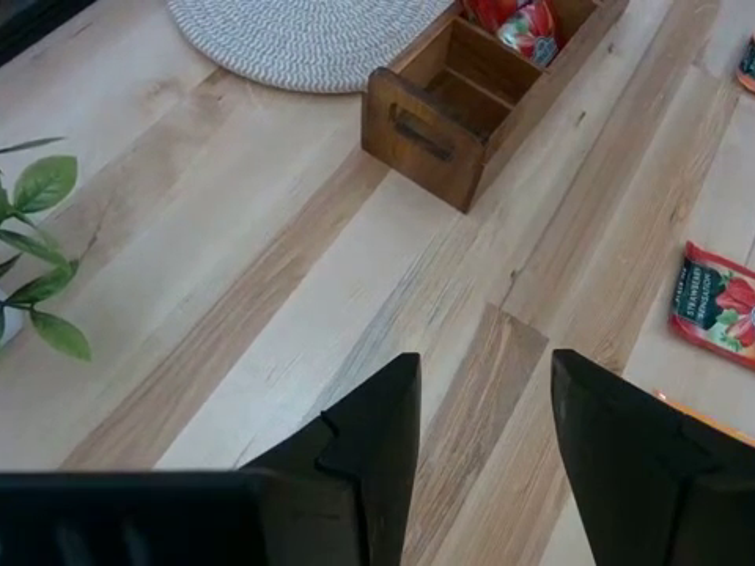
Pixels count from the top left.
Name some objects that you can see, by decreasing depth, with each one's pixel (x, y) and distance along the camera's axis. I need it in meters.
- round woven placemat: [313, 46]; 0.330 m
- red snack packet: [530, 30]; 0.317 m
- wooden box: [449, 115]; 0.254 m

